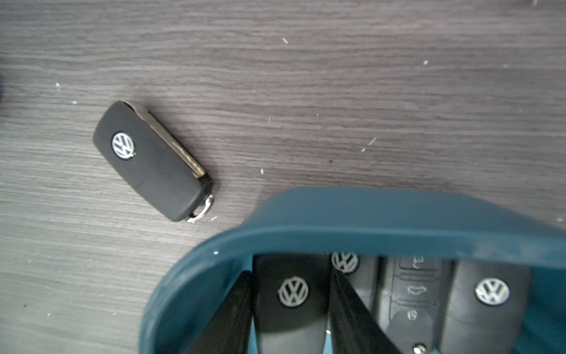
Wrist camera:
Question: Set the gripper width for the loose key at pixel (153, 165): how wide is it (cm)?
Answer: 3.4 centimeters

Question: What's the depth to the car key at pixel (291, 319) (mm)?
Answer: 78 millimeters

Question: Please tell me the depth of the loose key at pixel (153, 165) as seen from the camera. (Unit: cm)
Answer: 10.1 centimeters

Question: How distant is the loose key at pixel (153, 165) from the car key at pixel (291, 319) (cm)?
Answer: 9.4 centimeters

